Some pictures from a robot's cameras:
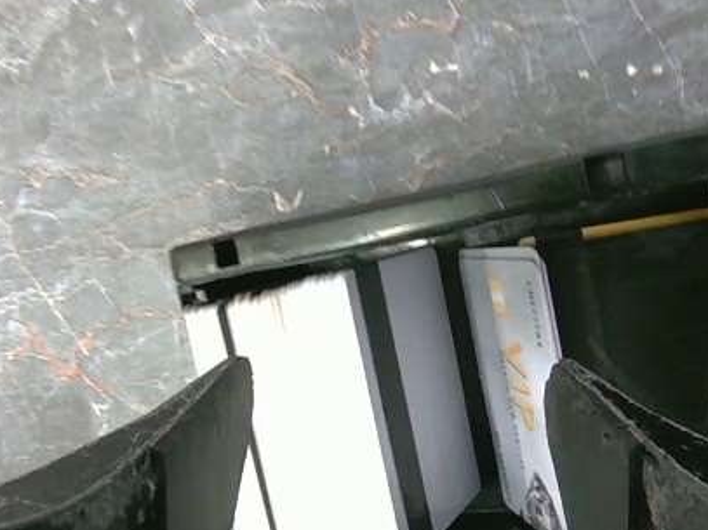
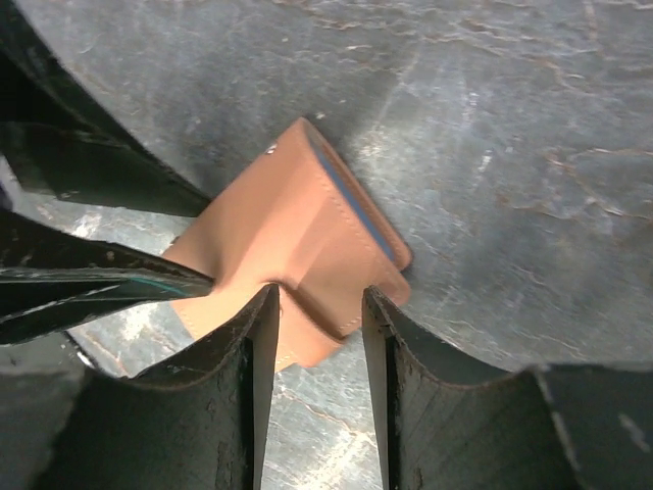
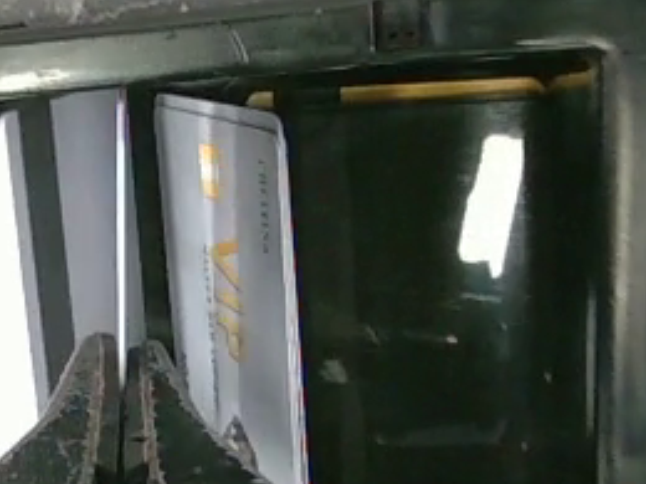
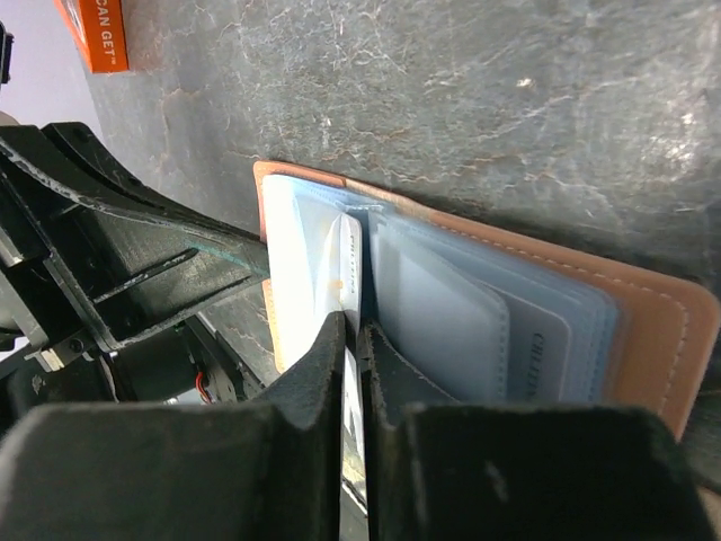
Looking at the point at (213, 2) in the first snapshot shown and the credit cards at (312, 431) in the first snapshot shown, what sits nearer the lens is the credit cards at (312, 431) in the first snapshot shown.
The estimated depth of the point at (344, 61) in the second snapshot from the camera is 6.0 inches.
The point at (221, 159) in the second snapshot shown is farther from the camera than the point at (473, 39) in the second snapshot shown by 2.1 inches.
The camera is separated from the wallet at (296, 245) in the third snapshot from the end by 6.2 inches.
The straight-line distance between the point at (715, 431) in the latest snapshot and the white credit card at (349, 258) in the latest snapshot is 3.7 inches.
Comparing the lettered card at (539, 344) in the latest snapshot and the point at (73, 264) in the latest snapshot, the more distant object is the point at (73, 264) in the latest snapshot.
